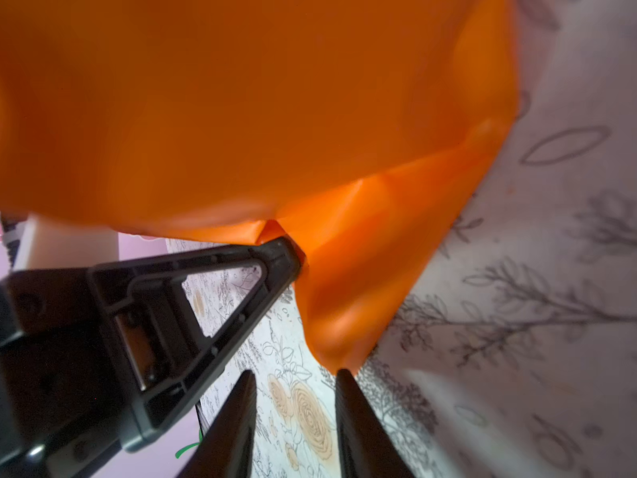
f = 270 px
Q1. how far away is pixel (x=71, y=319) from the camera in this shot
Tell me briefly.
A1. Estimated at 8.7 centimetres.

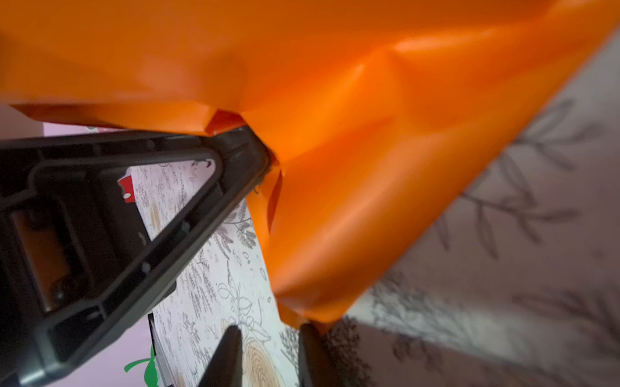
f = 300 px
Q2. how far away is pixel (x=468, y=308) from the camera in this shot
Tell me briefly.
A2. Estimated at 5.7 centimetres.

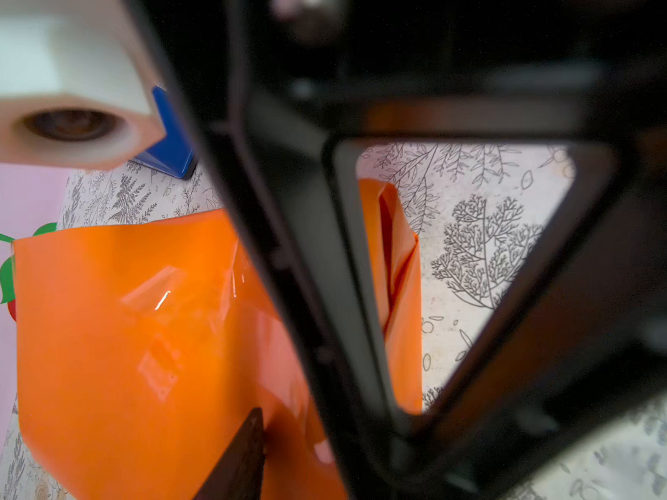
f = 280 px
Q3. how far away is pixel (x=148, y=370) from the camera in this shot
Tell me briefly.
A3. Estimated at 11.3 centimetres.

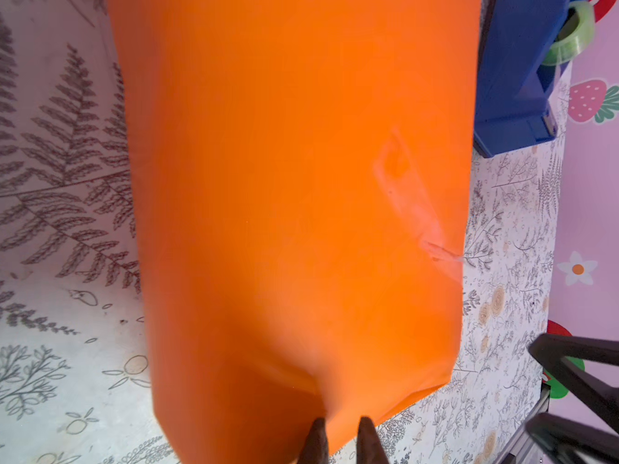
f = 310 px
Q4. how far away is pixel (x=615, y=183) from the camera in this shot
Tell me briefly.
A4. Estimated at 48.2 centimetres.

